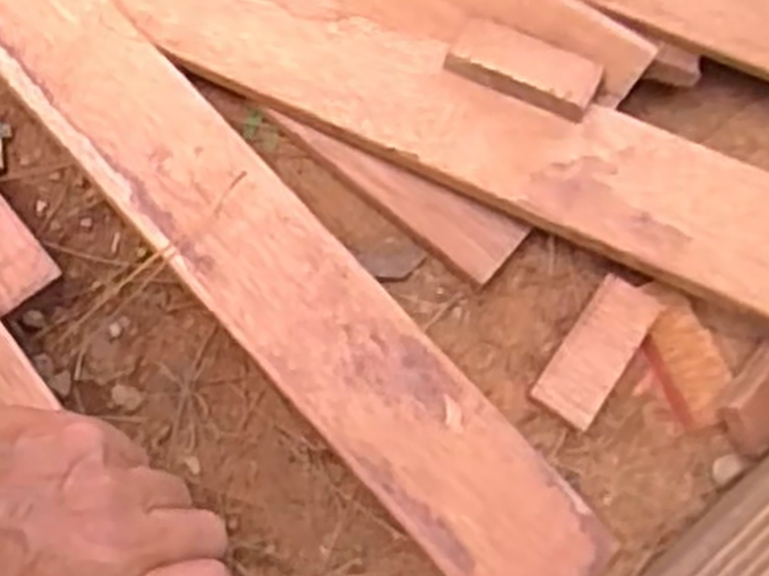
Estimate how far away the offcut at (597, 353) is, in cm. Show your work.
Opposite edges: (637, 286), (555, 415)
Physical size ≈ 6.7 cm
Size in pixels = √((637 - 555)² + (415 - 286)²) = 153 px
Focal length ≈ 1000 px
Distance from the camera = focal length × physical size / size in pixels = 1000 × 6.7 / 153 = 43.8 cm
